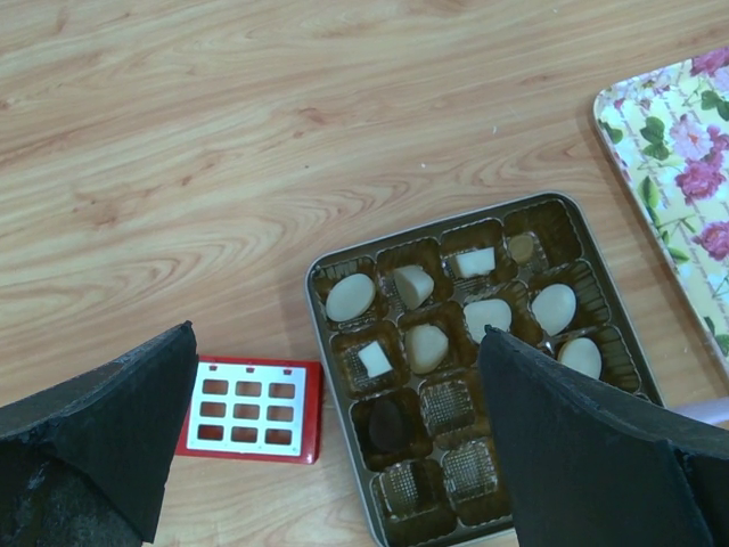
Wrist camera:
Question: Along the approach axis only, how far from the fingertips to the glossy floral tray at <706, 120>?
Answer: Roughly 25.2 cm.

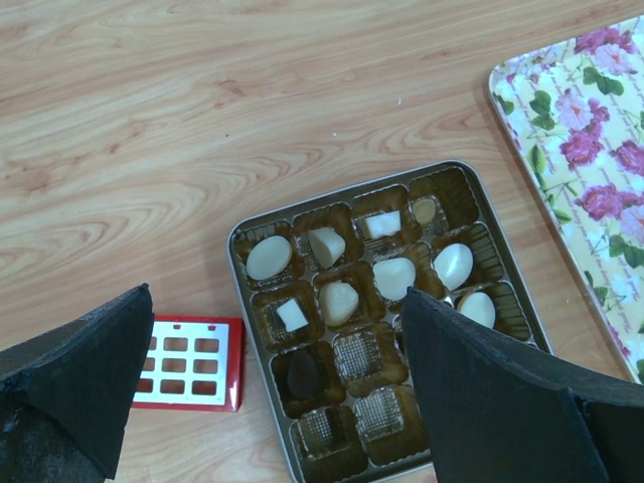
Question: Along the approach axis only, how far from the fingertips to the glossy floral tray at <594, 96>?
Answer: Roughly 25.3 cm.

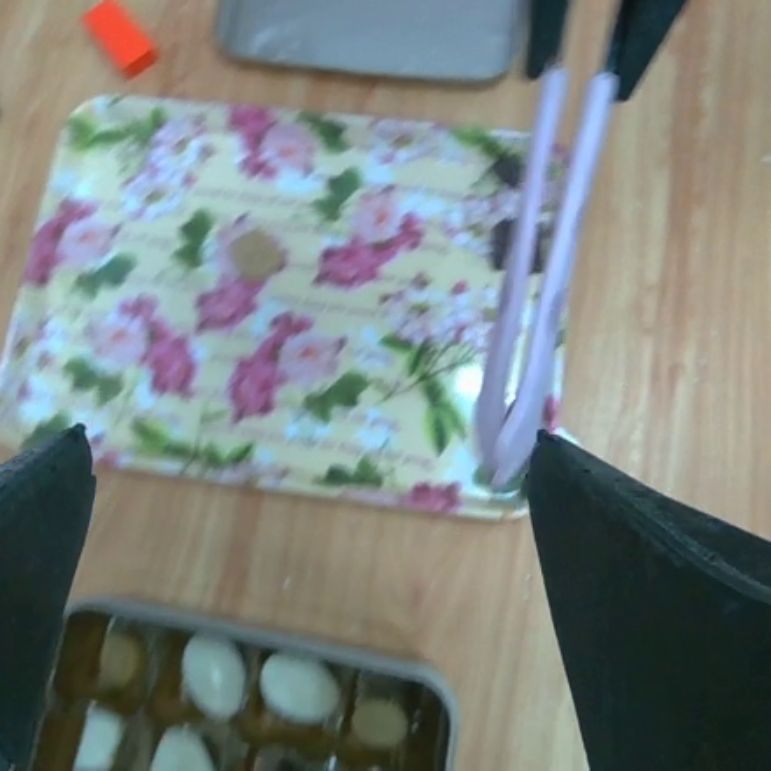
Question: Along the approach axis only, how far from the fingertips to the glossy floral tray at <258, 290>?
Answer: Roughly 21.5 cm.

